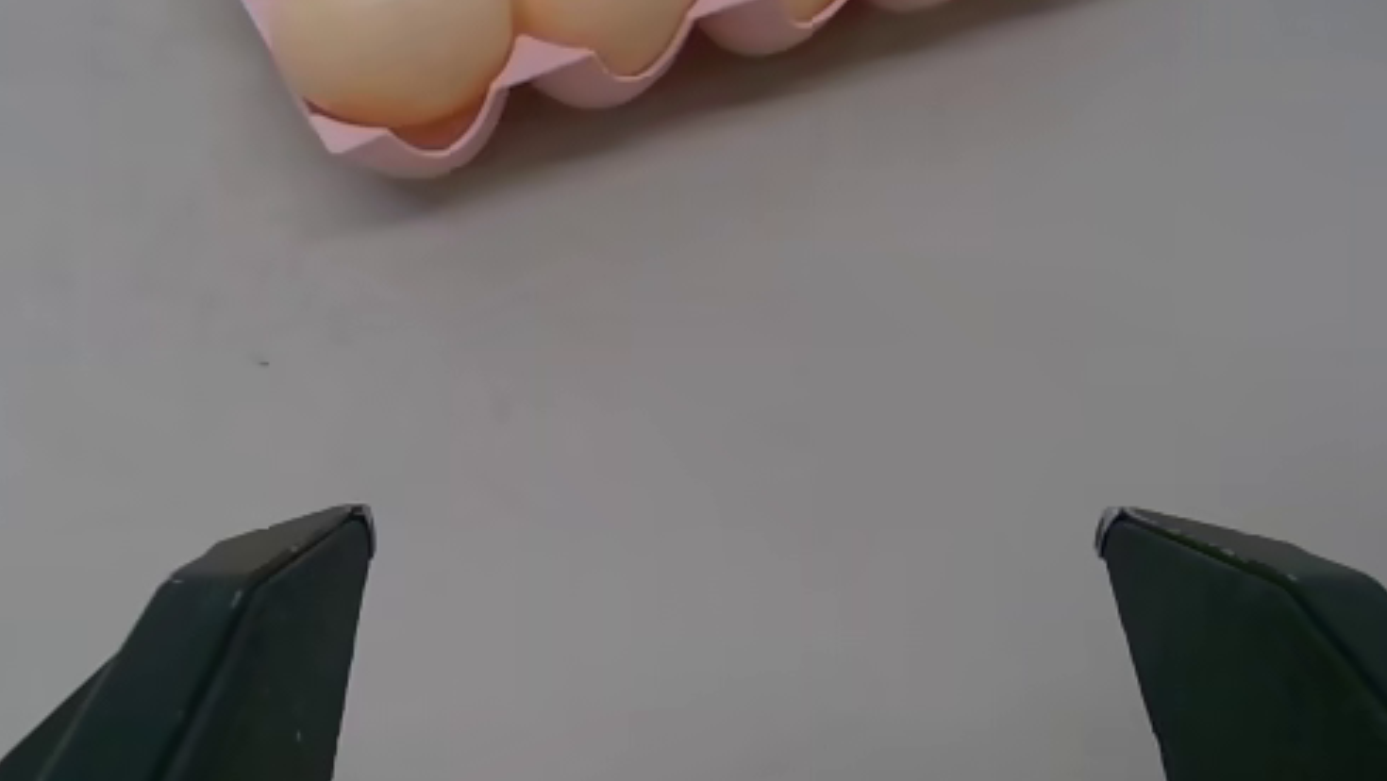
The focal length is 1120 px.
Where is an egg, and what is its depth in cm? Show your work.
Pixel: (394, 9)
Opposite edges: (273, 22), (510, 22)
Apparent size = 510 − 273 = 237 px
Actual size ≈ 4.9 cm
Distance = focal length × actual size / apparent size = 1120 × 4.9 / 237 = 23.2 cm
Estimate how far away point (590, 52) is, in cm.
23.1
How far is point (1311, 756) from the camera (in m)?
0.072
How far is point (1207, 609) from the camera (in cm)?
8.6
